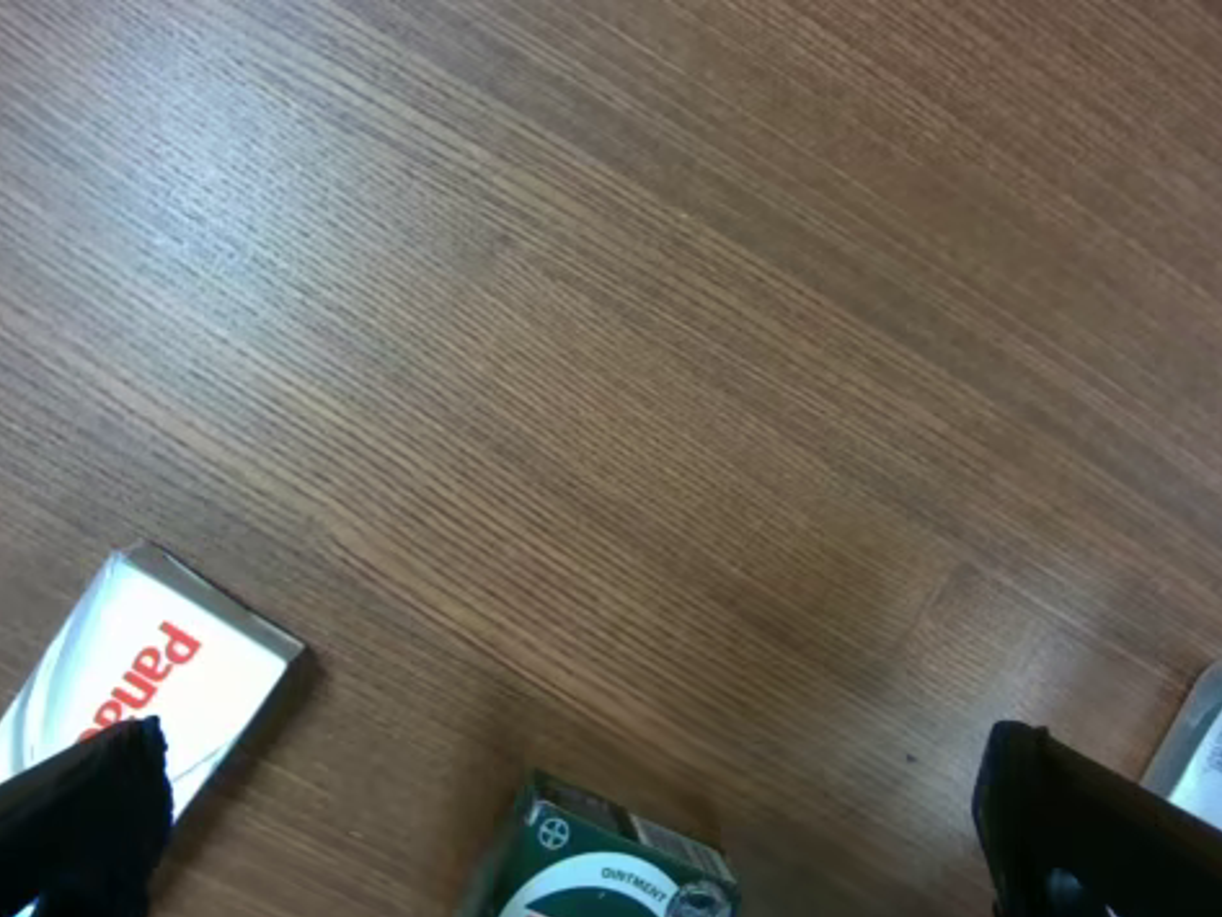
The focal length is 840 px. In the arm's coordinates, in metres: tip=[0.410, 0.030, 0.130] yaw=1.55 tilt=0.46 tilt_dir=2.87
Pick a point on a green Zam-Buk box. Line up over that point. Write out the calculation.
Green Zam-Buk box: pixel (590, 869)
Spot straight below the gripper: (514, 584)
Error right in the image ~ 0.018 m
Error up in the image ~ -0.069 m
Image right, in the arm's axes = (cos(yaw), sin(yaw)) = (cos(1.55), sin(1.55)) = (0.021, 1.000)
Image up, in the arm's axes = (-sin(yaw), cos(yaw)) = (-1.000, 0.021)
Move = error right * image right + error up * image up = 0.018 * (0.021, 1.000) + (-0.069) * (-1.000, 0.021) = (0.069, 0.017) m
Target = tip + move = (0.410, 0.030) + (0.069, 0.017) = (0.479, 0.047) m
Distance to move = sqrt(0.069**2 + 0.017**2) = 0.071 m
Lined up before the move (within 0.02 m)? 0.071 >= 0.02, so no
